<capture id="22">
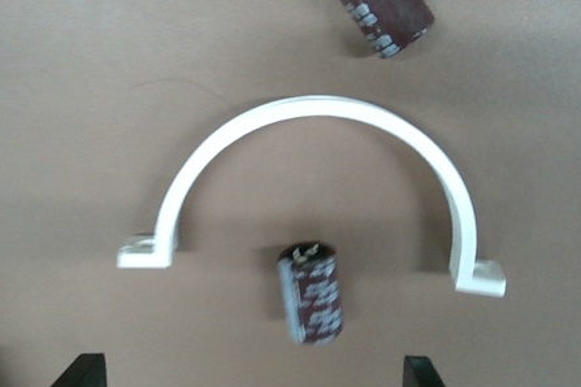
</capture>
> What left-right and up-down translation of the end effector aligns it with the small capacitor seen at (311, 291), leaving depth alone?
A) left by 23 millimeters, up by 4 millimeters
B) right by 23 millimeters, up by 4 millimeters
B
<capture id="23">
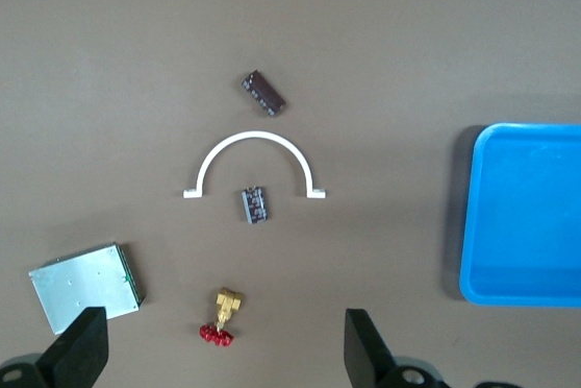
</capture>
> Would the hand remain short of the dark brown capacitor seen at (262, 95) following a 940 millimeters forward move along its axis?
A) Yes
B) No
B
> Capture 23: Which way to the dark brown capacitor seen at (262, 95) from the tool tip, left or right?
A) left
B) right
B
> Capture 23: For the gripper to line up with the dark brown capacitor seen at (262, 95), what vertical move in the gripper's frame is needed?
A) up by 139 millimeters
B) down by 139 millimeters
A
